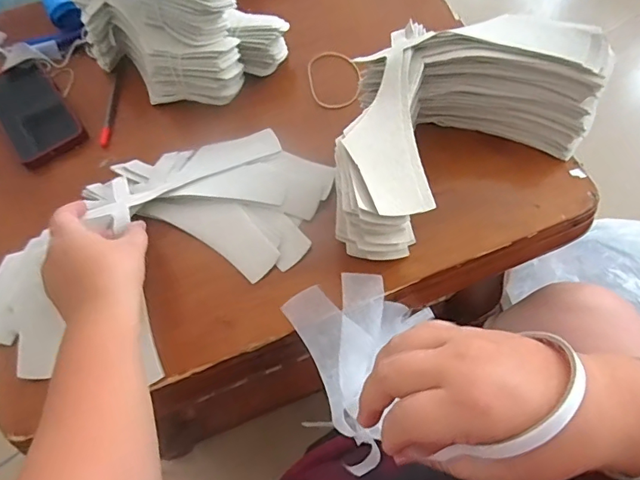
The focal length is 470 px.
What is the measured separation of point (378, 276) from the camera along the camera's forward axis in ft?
1.48

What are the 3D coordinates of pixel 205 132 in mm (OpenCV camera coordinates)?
(-138, -130, 563)

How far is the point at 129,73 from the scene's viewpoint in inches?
23.98

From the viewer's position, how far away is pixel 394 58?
1.447 feet

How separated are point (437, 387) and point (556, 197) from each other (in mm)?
331

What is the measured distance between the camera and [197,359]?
0.42 m

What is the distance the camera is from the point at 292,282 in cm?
45.8

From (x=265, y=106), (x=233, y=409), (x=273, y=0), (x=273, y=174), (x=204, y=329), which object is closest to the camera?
(x=204, y=329)

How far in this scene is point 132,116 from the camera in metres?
0.57

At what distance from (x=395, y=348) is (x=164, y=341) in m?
0.25

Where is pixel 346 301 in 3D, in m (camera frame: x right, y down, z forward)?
(0.025, 0.057, 0.436)

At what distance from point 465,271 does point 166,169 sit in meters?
0.34

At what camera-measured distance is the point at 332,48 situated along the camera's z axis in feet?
1.97

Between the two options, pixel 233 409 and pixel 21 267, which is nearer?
pixel 21 267

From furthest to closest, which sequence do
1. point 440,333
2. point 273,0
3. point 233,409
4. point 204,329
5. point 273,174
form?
point 233,409 > point 273,0 > point 273,174 > point 204,329 > point 440,333

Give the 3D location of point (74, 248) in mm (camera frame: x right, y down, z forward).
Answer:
(-199, 7, 381)

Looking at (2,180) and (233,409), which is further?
(233,409)

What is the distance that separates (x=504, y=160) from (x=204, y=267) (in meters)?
0.34

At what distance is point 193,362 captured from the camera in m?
0.42

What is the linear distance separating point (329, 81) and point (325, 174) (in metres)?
0.15

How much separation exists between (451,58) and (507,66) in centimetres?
5.8

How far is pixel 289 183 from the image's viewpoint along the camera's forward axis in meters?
0.50

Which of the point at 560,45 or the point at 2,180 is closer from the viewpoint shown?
the point at 560,45
